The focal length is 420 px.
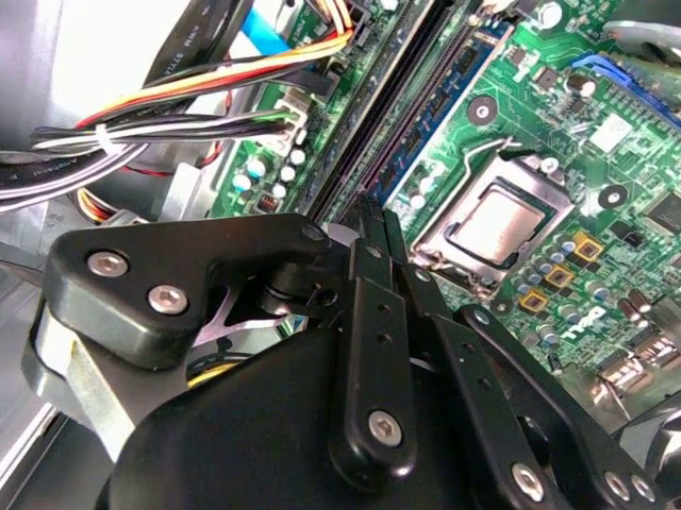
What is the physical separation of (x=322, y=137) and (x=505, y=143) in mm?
76

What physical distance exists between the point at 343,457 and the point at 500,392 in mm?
41

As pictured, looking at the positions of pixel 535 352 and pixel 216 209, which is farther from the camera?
pixel 535 352

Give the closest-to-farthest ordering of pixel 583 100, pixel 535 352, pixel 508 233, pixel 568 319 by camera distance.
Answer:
pixel 583 100 < pixel 508 233 < pixel 568 319 < pixel 535 352

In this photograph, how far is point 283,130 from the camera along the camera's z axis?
15.0 cm

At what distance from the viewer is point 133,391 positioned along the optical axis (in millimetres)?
70

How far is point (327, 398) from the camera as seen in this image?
0.245 ft

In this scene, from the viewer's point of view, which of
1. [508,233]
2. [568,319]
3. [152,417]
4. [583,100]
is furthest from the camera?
[568,319]

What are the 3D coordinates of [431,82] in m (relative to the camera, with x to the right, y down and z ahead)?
(0.036, -0.066, 0.163)

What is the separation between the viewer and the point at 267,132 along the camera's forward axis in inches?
5.70

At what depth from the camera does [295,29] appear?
0.16 meters

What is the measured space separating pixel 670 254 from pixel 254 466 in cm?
22.7

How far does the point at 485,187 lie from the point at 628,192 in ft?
0.21

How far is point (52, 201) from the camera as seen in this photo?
161 millimetres

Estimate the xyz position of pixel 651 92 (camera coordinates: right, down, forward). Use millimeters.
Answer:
(111, -57, 149)

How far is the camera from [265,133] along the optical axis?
14.4 centimetres

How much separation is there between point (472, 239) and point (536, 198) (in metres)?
0.03

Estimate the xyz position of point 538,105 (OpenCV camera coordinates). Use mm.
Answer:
(80, -58, 167)

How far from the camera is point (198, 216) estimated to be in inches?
8.27

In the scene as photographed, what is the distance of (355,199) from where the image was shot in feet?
0.62

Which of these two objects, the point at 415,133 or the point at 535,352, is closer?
the point at 415,133

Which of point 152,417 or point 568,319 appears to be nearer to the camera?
point 152,417
